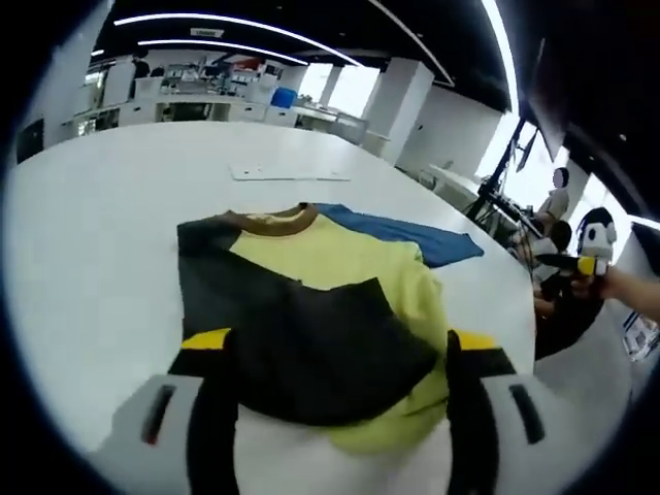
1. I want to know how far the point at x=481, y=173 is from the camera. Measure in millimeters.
3909 mm.
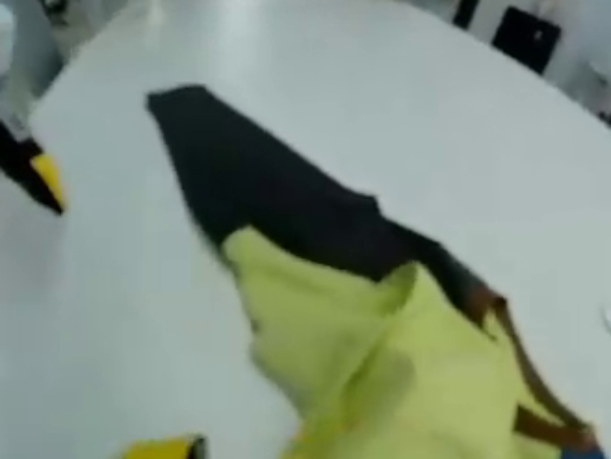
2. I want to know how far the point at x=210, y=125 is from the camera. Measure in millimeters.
428 mm.
